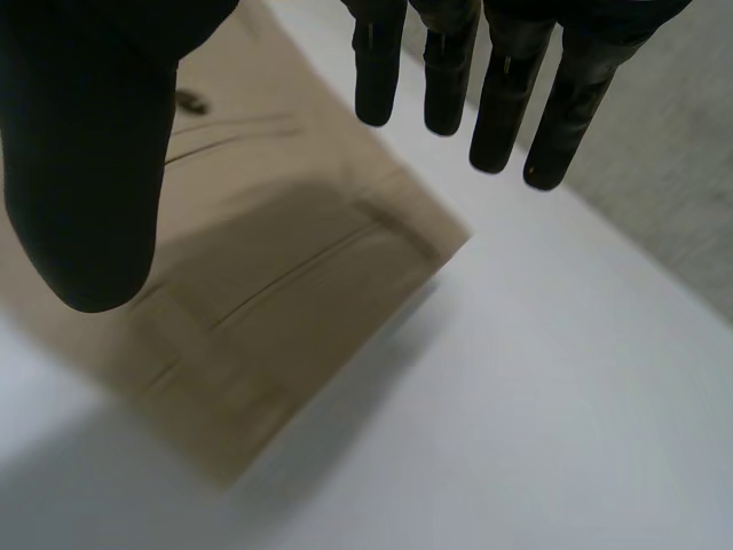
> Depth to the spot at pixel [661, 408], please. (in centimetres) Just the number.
33.1
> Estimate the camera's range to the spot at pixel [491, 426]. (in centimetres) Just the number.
22.7
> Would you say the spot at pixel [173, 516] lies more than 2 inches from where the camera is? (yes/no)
Yes
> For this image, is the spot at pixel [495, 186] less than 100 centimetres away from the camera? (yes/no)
Yes
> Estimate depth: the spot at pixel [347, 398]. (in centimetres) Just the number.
19.6
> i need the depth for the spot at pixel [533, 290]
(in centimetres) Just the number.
35.0
